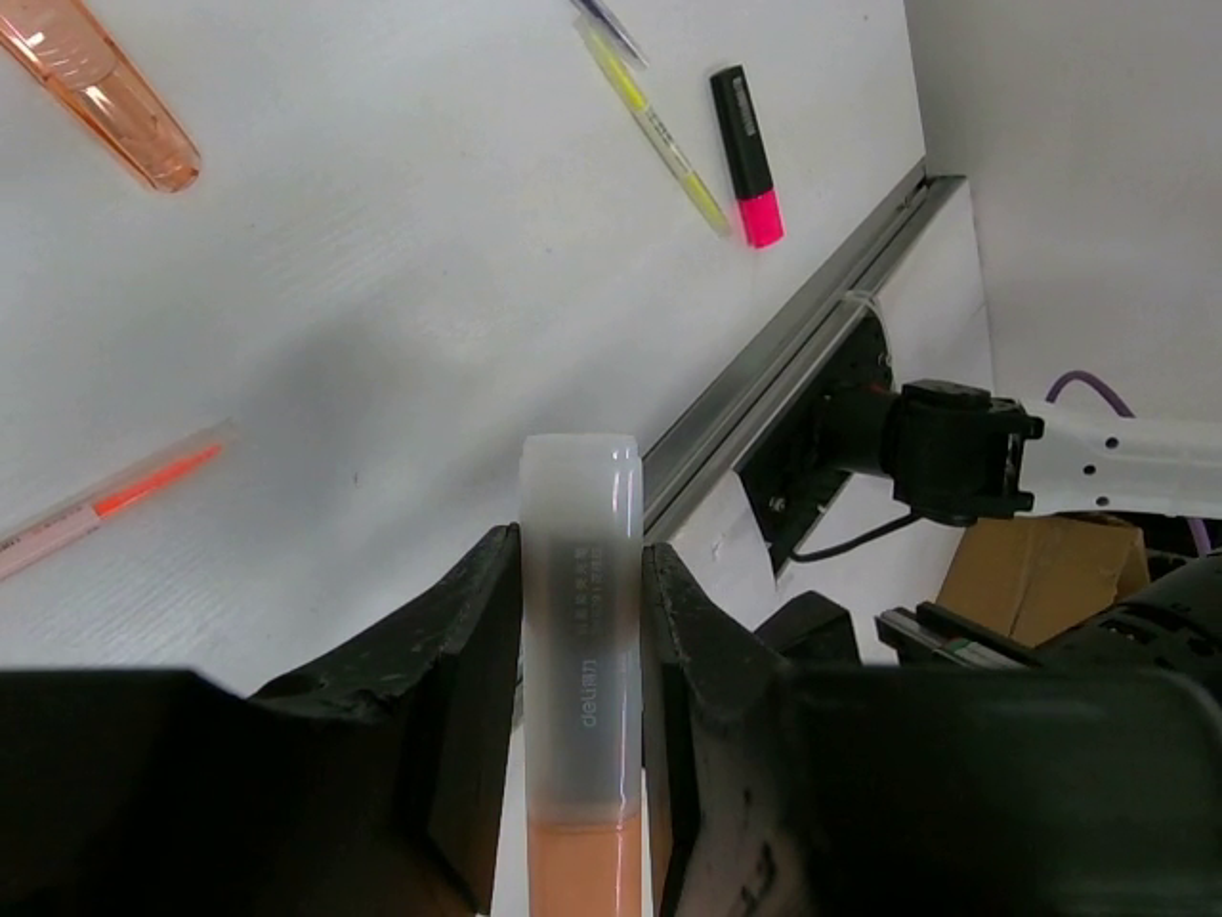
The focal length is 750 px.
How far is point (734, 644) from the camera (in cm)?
8.9
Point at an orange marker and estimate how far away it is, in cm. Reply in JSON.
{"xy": [35, 539], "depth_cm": 24.6}
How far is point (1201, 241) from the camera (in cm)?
58.9
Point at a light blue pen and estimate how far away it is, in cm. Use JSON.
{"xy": [621, 33], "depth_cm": 37.9}
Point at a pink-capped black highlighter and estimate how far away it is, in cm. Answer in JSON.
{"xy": [732, 96], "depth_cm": 43.2}
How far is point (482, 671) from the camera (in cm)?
9.9
